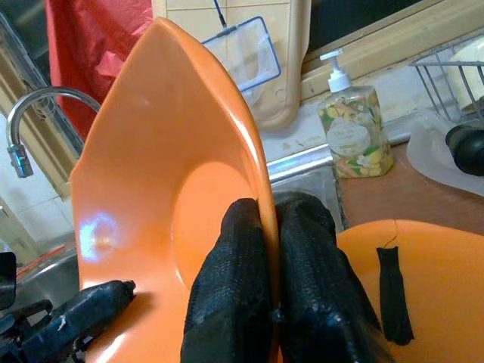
**Question:** From where this photo was taken, how far away is the black strip located at (393, 291)?
**Answer:** 9 in.

